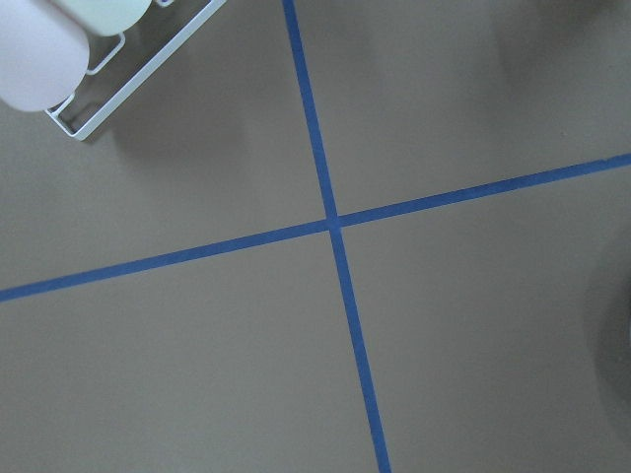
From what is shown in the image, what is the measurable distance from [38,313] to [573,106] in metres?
0.49

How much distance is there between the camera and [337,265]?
390mm

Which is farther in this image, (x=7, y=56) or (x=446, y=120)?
(x=446, y=120)

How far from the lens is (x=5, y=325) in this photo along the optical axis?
400 millimetres

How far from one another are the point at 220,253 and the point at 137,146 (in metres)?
0.12

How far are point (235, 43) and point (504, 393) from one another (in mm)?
376

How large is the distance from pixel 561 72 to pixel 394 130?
149mm

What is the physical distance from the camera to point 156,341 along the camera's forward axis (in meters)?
0.39

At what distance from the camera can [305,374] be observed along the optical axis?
0.39 meters

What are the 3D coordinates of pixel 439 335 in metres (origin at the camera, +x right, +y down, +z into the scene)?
(0.103, 0.081, 0.383)

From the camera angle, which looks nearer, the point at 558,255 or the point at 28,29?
the point at 28,29

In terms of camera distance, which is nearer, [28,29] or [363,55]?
[28,29]

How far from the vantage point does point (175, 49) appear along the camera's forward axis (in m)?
0.40

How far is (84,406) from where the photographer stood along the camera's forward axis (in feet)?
1.29

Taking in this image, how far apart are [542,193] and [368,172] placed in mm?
147

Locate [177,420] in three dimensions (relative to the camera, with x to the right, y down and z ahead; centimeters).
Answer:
(-11.7, 15.4, 39.0)

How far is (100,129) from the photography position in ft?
1.32

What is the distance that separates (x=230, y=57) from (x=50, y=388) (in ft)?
1.07

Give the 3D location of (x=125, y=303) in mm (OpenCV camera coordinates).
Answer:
(-164, 55, 396)

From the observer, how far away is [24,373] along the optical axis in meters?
0.40

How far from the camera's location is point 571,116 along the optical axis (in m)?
0.39
